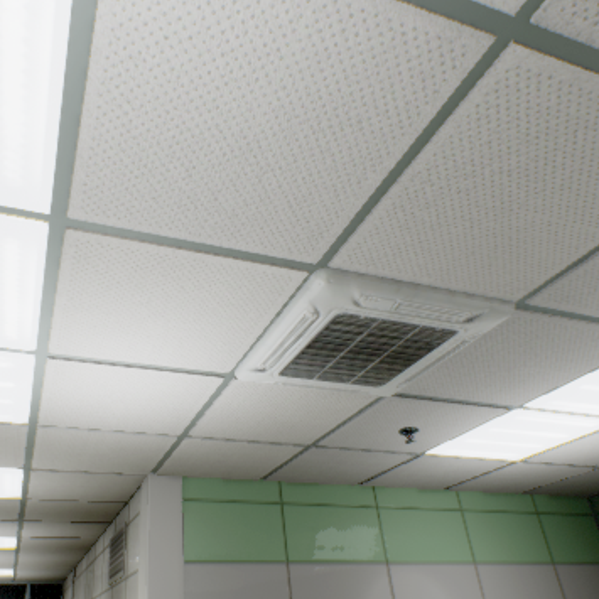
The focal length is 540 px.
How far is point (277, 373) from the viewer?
282cm

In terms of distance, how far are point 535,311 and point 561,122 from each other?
1.17 m

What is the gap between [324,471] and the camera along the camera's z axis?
185 inches

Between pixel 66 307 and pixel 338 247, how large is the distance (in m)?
1.15

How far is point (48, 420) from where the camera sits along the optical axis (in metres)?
3.16

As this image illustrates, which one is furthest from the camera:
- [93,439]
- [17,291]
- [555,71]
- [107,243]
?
[93,439]

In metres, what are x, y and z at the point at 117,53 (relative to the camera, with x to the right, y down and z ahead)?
(-0.46, -0.60, 1.33)

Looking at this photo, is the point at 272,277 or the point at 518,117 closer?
the point at 518,117

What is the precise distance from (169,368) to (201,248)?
1.01m

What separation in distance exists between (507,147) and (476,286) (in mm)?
768

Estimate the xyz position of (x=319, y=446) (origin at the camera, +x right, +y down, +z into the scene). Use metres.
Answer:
(0.13, 1.14, 4.12)

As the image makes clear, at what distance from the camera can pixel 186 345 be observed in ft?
8.43

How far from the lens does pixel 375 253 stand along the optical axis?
2161 millimetres

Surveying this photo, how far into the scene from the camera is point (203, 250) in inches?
79.5

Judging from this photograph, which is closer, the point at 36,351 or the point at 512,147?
the point at 512,147

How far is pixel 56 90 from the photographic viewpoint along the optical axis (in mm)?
1380

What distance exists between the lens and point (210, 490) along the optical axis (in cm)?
452

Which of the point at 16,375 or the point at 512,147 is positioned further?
the point at 16,375

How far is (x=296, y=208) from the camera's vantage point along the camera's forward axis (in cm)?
189

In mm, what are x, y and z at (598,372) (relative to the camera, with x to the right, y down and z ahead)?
(1679, 439, 3392)

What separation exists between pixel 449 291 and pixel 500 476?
3.57 metres

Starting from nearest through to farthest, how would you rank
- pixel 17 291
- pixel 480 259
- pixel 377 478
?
pixel 17 291
pixel 480 259
pixel 377 478

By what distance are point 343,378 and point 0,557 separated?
7.23 metres
